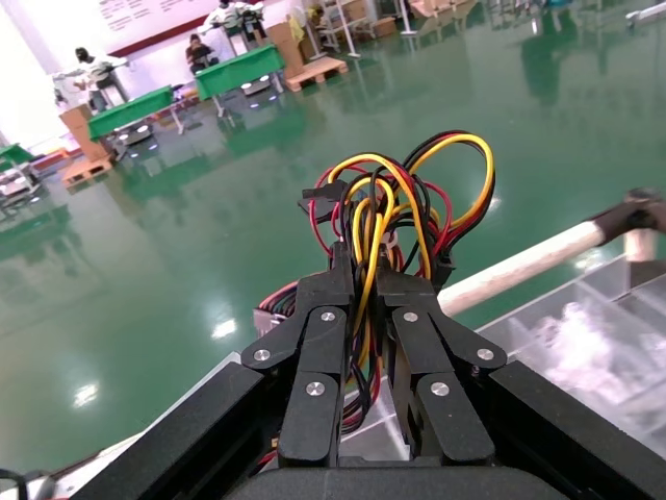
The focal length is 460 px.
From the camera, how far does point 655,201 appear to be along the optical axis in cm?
46.0

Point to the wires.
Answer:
(406, 193)

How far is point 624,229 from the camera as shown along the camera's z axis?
0.47 m

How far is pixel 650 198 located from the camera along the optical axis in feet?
1.52

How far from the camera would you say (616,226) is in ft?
1.52
